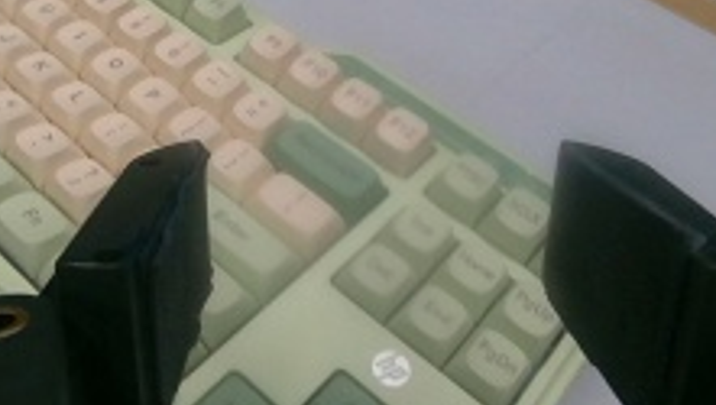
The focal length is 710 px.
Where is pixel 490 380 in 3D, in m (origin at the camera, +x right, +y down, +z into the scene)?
(0.033, 0.045, 0.183)

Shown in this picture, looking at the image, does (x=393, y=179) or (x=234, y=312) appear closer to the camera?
(x=234, y=312)

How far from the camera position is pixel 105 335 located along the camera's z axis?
0.236ft

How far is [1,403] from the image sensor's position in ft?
0.190

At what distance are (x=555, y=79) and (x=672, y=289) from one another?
274mm

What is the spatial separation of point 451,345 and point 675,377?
112 millimetres

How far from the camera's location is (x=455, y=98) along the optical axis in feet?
1.015

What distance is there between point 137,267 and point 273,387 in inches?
4.35

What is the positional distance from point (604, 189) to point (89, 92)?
0.576 feet

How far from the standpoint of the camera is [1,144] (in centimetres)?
20.1

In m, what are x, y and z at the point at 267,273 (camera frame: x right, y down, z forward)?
(-0.024, 0.019, 0.189)

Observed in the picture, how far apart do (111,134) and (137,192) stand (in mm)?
131

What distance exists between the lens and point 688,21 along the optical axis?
1.341 ft

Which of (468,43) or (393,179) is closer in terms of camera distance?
(393,179)

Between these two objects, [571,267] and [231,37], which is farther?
[231,37]

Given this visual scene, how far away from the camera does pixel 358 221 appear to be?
8.35 inches

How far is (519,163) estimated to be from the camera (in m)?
0.242

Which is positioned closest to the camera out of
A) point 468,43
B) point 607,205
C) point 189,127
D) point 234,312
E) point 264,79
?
point 607,205

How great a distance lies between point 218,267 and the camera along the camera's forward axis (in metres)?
0.188

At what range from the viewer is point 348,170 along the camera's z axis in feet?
0.702

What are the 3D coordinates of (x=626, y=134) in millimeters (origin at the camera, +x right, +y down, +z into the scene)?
(120, -31, 321)

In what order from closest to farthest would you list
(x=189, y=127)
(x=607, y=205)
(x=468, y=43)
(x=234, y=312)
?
(x=607, y=205), (x=234, y=312), (x=189, y=127), (x=468, y=43)

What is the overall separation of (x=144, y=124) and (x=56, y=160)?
0.031 meters
